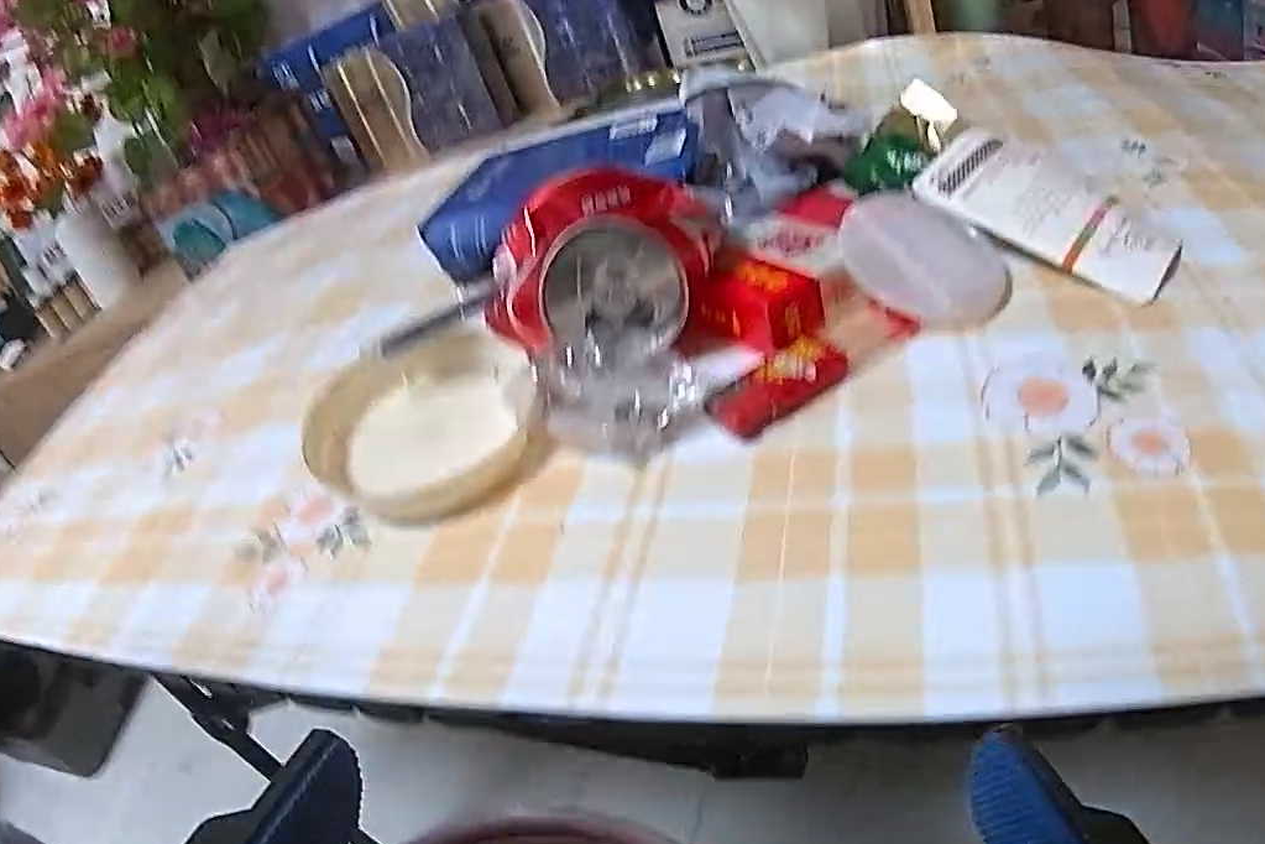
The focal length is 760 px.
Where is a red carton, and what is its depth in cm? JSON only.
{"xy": [779, 277], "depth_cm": 26.0}
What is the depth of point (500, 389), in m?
0.290
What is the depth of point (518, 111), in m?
0.826
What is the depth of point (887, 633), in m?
0.177
